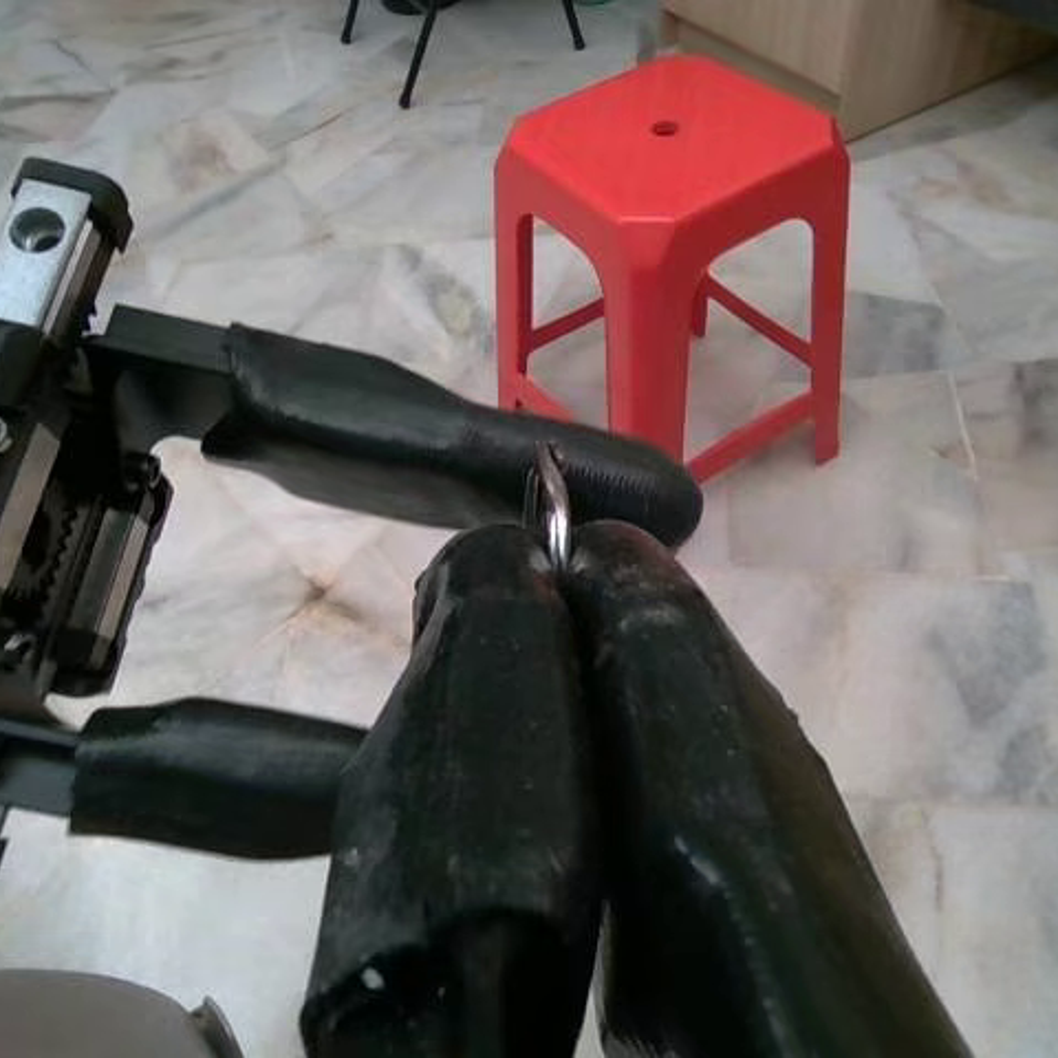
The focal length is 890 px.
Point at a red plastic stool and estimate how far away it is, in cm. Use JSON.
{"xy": [673, 159], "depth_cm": 80.9}
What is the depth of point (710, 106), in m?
0.861
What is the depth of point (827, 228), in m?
0.861
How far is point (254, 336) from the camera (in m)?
0.126
